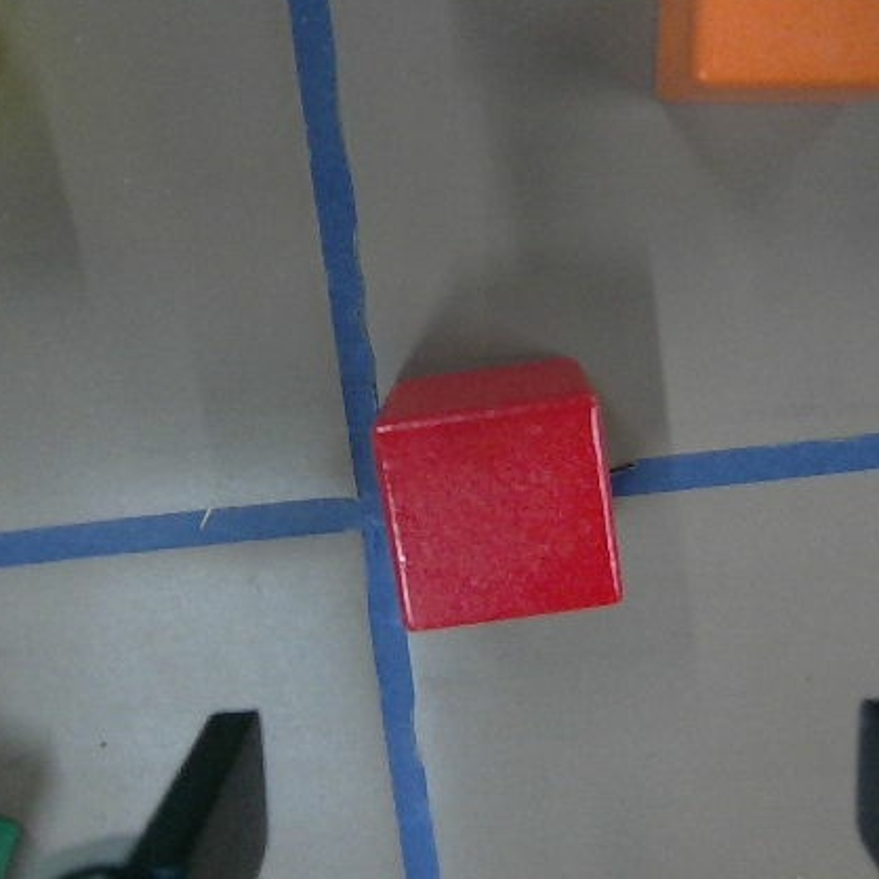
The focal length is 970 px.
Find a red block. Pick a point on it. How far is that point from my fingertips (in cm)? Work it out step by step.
Where the fingertips would meet: at (555, 733), depth ≈ 16.0 cm
Red block: at (493, 467), depth ≈ 20.7 cm
Ahead = object depth - fingertip depth = 20.7 - 16.0 = 4.7 cm
Right of the fingertips ≈ -1.0 cm
Down from the fingertips ≈ -3.9 cm
Straight-line distance = sqrt(ahead^2 + right^2 + down^2) = sqrt(4.7^2 + (-1.0)^2 + (-3.9)^2) = 6.2 cm
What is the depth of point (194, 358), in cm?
25.2
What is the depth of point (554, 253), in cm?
24.7
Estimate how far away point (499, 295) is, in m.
0.25
